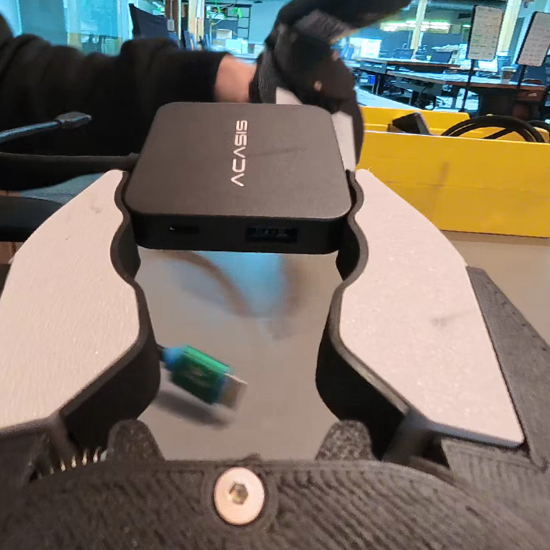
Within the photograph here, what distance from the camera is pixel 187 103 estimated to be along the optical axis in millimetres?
137

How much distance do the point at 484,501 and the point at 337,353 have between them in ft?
0.086

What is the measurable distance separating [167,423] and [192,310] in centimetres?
9.3

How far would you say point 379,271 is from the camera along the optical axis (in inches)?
3.62

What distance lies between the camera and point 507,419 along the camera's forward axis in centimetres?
7.0

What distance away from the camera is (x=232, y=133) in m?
0.127

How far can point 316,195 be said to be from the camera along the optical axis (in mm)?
110

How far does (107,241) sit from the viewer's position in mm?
92

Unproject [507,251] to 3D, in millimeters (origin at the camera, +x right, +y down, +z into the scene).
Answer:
(222, -30, 438)

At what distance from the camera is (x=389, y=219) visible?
0.106 m

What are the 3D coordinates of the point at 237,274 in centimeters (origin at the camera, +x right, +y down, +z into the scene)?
(-3.3, -0.5, 34.4)

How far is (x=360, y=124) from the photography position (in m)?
0.314

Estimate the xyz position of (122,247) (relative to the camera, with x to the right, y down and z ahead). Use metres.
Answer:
(-0.036, -0.007, 0.094)

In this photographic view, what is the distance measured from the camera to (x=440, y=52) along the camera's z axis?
4.588 m
